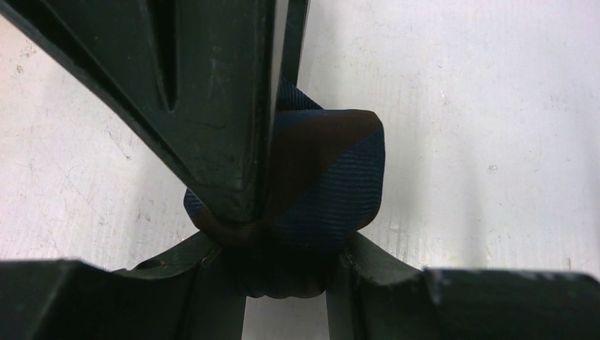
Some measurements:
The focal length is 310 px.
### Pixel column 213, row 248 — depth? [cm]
8.8 cm

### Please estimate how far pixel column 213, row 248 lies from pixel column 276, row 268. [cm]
2.4 cm

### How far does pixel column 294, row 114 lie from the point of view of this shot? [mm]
96 mm

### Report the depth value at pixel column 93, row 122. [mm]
172 mm

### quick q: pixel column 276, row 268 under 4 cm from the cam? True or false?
false

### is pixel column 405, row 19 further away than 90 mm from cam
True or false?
true

